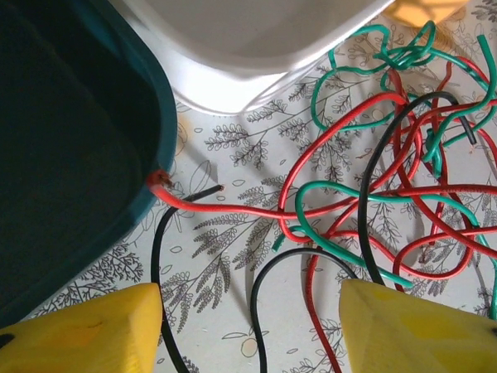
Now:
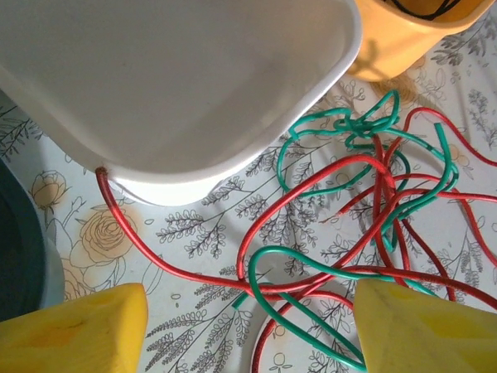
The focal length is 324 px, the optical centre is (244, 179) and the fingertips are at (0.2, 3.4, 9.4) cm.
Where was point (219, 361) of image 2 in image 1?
[258, 258]
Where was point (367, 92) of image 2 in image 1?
[406, 37]
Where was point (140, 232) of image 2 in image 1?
[190, 138]
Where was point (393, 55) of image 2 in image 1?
out of view
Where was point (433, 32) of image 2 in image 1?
out of view
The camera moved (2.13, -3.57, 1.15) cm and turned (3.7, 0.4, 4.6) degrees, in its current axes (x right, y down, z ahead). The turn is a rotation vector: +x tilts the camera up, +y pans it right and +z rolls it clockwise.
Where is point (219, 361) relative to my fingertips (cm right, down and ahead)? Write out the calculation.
In image 1: (258, 258)
Lens distortion: small
Without the rotation = (258, 258) rotated by (-3.7, -0.4, -4.6) degrees = (263, 279)
Shift in y = 279 - 361 = -82 px
Pixels from centre = 279 - 179 = 100 px
Depth = (focal length * move down - pixels from centre * move ahead) / shift = (324 * (-3.57) - 100 * 1.15) / (-82) = (-1156.68 - 115) / (-82) = -1271.68 / (-82) = 15.5 cm
Right of the camera = (x - centre x) * depth / focal length = (219 - 244) * 15.5 / 324 = -1.2 cm
Down from the camera = (y - centre y) * depth / focal length = (361 - 179) * 15.5 / 324 = 8.7 cm
Offset = (right, down, depth) - fingertips = (-1.2, 8.7, 15.5) - (0.2, 3.4, 9.4) = (-1.4, 5.3, 6.1) cm
Between the fingers? no
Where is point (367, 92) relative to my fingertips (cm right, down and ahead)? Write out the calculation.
In image 1: (406, 37)
Lens distortion: small
Without the rotation = (406, 37) rotated by (-3.7, -0.4, -4.6) degrees = (388, 50)
Shift in y = 50 - 92 = -42 px
Pixels from centre = 50 - 179 = -129 px
Depth = (focal length * move down - pixels from centre * move ahead) / shift = (324 * (-3.57) - (-129) * 1.15) / (-42) = (-1156.68 - (-148.35)) / (-42) = -1008.33 / (-42) = 24.0 cm
Right of the camera = (x - centre x) * depth / focal length = (367 - 244) * 24.0 / 324 = 9.1 cm
Down from the camera = (y - centre y) * depth / focal length = (92 - 179) * 24.0 / 324 = -6.4 cm
Offset = (right, down, depth) - fingertips = (9.1, -6.4, 24.0) - (0.2, 3.4, 9.4) = (8.9, -9.8, 14.6) cm
Between the fingers? no
